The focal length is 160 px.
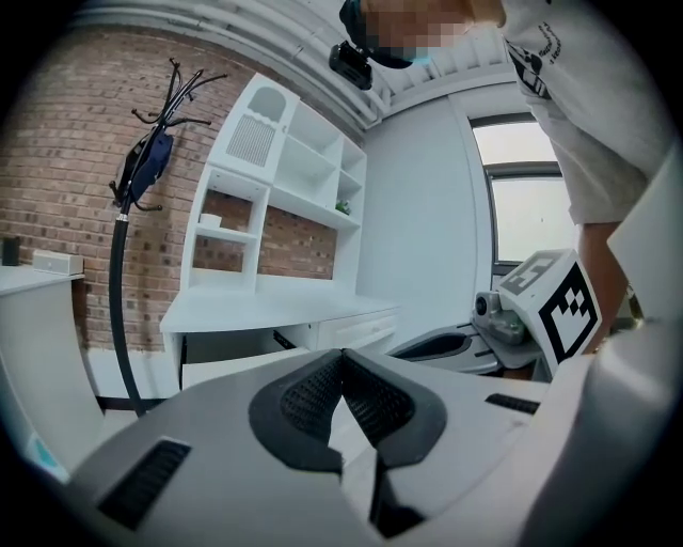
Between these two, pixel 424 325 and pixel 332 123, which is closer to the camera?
pixel 424 325

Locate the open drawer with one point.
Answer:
[229, 363]

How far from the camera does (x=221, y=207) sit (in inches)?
29.93

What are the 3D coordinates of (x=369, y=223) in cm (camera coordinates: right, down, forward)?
(27.1, -46.4, 150.3)

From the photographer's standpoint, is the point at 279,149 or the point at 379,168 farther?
the point at 379,168

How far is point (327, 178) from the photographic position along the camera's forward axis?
104.5cm

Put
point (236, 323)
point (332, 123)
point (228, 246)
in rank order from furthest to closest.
point (332, 123) > point (228, 246) > point (236, 323)

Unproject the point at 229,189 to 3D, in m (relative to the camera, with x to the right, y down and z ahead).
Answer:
(-0.571, -0.422, 0.677)

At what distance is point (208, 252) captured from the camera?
74.5cm

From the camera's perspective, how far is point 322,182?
1068 mm

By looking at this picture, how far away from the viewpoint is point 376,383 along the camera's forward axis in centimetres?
7.3

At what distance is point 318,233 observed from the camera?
1299 millimetres

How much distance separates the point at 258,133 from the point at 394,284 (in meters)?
1.341

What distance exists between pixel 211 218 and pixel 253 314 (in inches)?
19.82

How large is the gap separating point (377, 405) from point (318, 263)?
4.205ft

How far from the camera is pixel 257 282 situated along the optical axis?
89.6cm

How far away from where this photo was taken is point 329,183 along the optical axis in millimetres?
1025

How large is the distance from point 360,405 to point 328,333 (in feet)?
1.491
